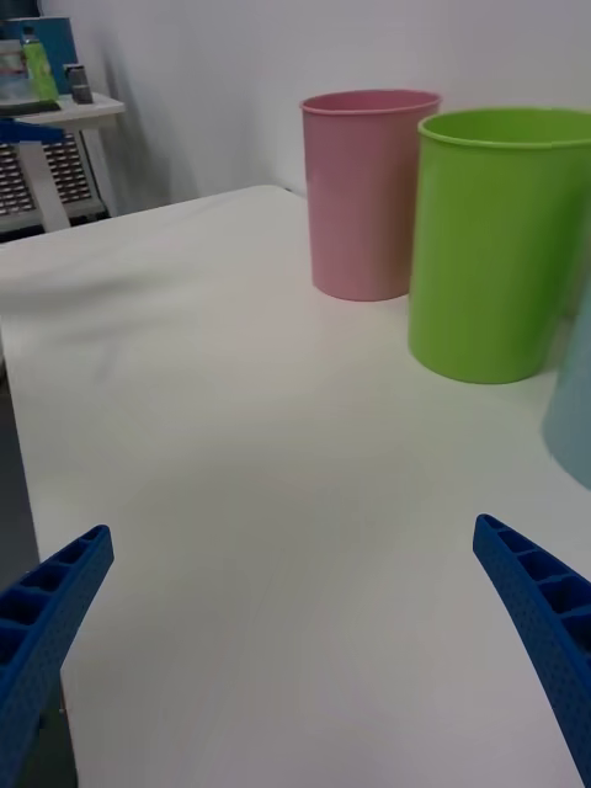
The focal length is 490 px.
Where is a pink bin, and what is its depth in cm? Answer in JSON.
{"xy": [362, 198], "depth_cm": 55.8}
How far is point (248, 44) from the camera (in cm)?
95.4
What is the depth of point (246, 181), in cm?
119.0
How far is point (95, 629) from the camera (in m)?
0.311
